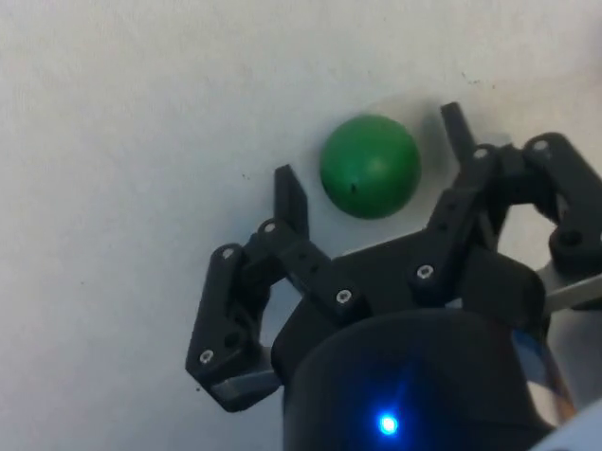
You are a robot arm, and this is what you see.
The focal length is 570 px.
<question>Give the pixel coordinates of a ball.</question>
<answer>(x=369, y=166)</answer>
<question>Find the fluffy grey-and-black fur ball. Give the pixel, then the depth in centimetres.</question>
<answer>No fluffy grey-and-black fur ball in view.</answer>
